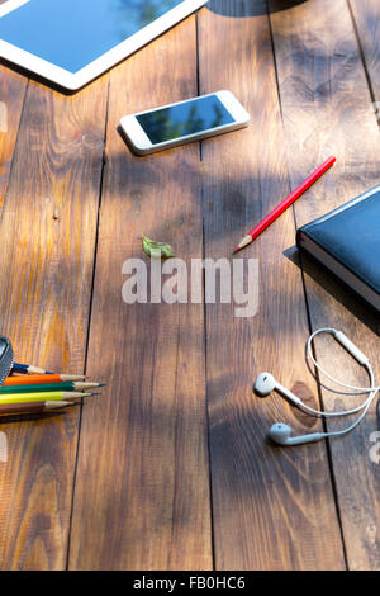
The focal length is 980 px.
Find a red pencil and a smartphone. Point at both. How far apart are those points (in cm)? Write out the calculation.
Red pencil: pixel (285, 204), depth ~ 87.4 cm
Smartphone: pixel (184, 122), depth ~ 94.0 cm
Gap in the image plane ~ 12.4 cm
Depth gap = 94.0 - 87.4 = 6.6 cm
Total distance = sqrt(gap in the image plane**2 + depth gap**2) = sqrt(12.4**2 + 6.6**2) = 14.0 cm
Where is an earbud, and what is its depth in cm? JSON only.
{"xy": [286, 439], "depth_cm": 72.9}
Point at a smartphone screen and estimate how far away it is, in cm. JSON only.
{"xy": [184, 119], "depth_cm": 94.2}
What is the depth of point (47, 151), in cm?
93.5
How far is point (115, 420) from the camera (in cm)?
75.2
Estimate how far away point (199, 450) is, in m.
0.735
